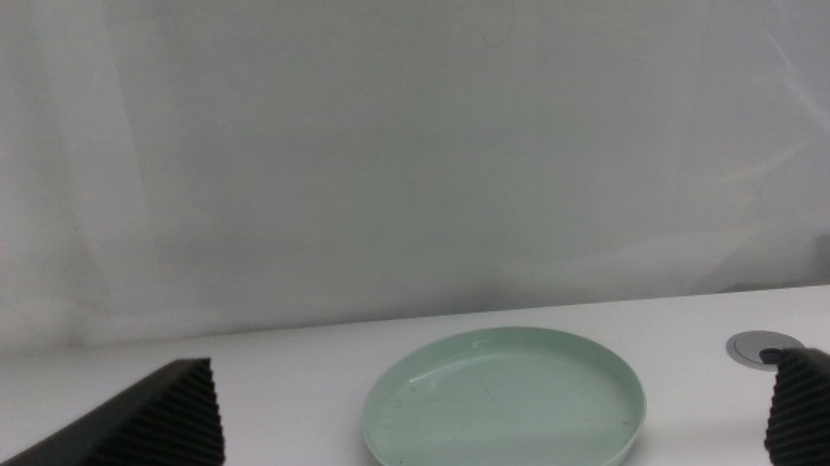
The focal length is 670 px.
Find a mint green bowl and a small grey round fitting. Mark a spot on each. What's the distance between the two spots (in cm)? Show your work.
Mint green bowl: at (507, 409), depth ≈ 45.7 cm
Small grey round fitting: at (753, 342), depth ≈ 52.1 cm
Offset in the image plane ≈ 19.9 cm
Depth offset = 52.1 - 45.7 = 6.4 cm
Straight-line distance = sqrt(offset in the image plane^2 + depth offset^2) = sqrt(19.9^2 + 6.4^2) = 20.9 cm
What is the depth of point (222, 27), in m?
0.529
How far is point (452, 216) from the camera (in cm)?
59.9
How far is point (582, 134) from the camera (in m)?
0.583
